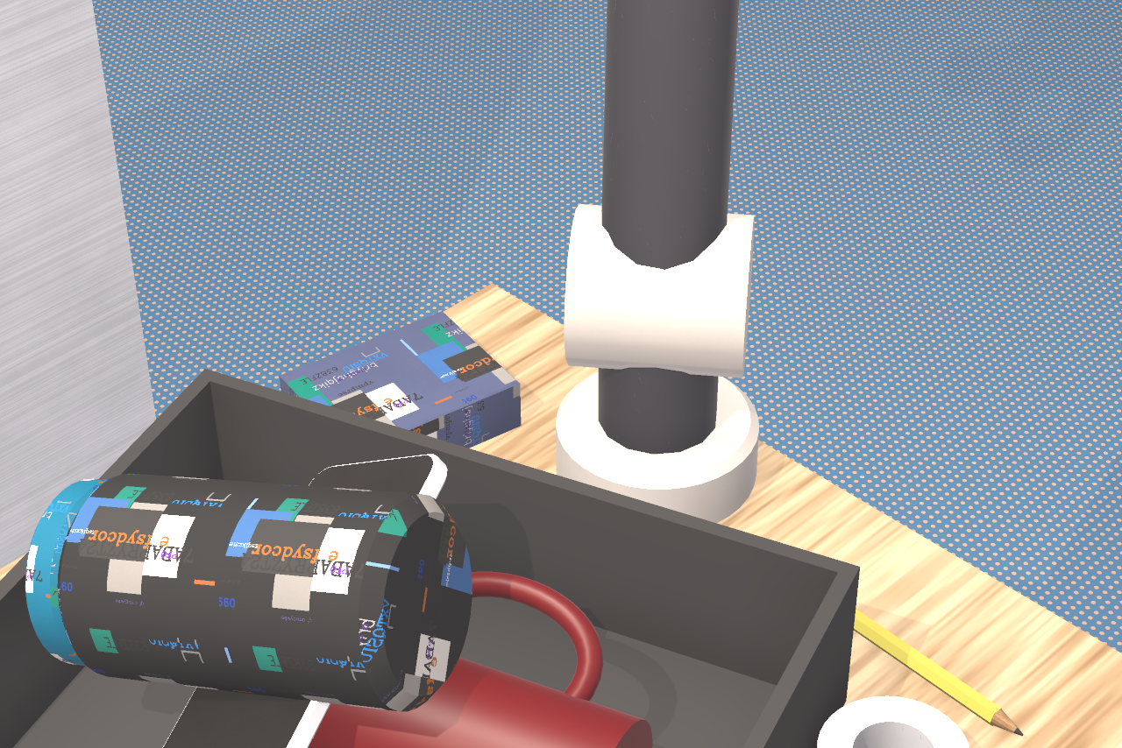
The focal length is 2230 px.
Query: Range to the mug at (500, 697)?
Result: 824 mm
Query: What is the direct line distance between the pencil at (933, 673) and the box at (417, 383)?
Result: 278 mm
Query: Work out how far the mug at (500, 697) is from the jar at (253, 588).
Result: 106 mm
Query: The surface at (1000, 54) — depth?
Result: 2595 mm
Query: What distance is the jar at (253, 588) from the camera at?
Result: 778 mm
